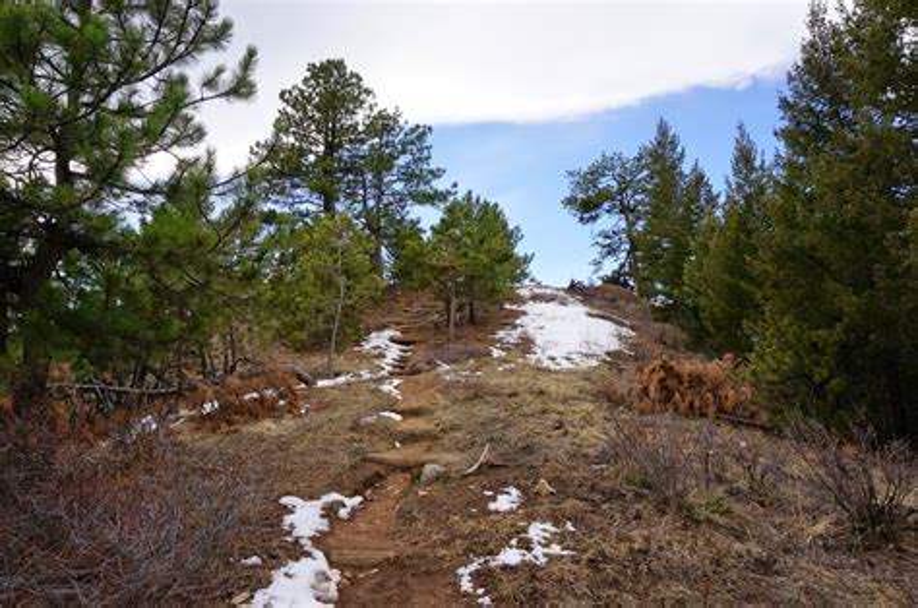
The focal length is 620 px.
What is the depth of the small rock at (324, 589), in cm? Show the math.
Edges: (325, 570), (325, 604)
True size ≈ 21.7 cm
Size in the image = 604 - 570 = 34 px
Depth = focal length · true size / size in the image = 620 · 21.7 / 34 = 395.7 cm
